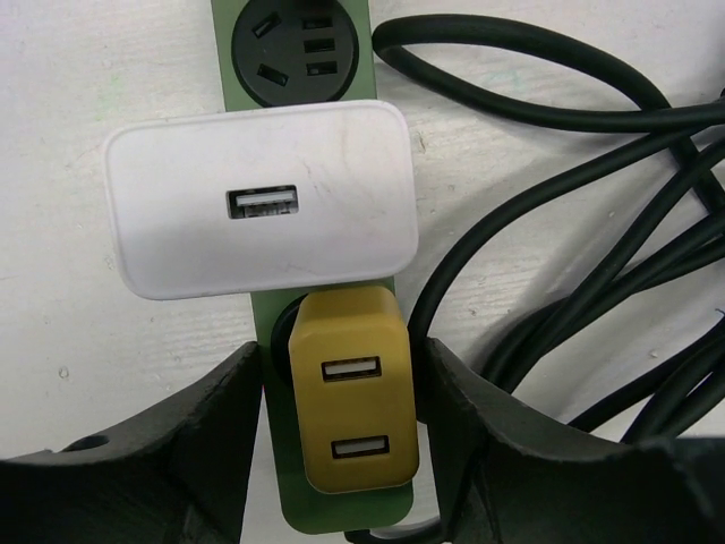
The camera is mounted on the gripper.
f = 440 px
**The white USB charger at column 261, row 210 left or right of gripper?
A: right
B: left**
B

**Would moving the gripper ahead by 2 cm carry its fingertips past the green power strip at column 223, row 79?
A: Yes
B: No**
B

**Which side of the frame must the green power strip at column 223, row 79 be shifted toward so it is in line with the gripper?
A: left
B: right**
B

